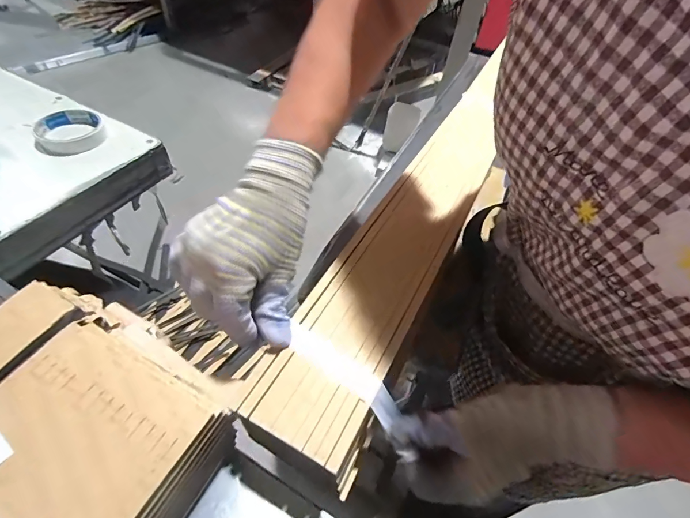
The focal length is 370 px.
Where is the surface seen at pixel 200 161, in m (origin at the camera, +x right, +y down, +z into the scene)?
(-0.802, -0.541, 2.067)

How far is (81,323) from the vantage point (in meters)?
0.26

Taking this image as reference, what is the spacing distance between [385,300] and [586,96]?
19.3 centimetres

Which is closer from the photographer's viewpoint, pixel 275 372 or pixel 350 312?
pixel 275 372

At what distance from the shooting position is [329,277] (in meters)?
0.33

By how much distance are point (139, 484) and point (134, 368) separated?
6.8cm

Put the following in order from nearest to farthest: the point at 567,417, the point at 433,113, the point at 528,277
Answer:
the point at 567,417, the point at 528,277, the point at 433,113

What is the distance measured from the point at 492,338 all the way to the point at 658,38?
309 millimetres

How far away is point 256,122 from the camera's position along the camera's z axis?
2190 mm

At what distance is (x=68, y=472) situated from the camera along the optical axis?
20.5 centimetres

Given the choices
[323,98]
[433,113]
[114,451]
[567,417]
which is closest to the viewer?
[114,451]

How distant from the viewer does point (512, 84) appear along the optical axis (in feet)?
0.75

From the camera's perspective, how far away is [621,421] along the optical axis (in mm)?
242

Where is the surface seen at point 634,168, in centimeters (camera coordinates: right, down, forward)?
(13.9, -4.4, 18.0)

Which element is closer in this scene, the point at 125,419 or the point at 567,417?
the point at 125,419

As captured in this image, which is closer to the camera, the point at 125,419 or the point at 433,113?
the point at 125,419

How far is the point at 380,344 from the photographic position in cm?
28.6

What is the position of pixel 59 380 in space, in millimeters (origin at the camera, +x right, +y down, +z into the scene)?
(-178, 76, 233)

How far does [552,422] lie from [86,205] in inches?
21.32

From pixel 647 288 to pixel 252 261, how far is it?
0.23 m

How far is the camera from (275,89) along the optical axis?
2.22m

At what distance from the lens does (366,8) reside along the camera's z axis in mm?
293

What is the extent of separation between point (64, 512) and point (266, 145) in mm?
249
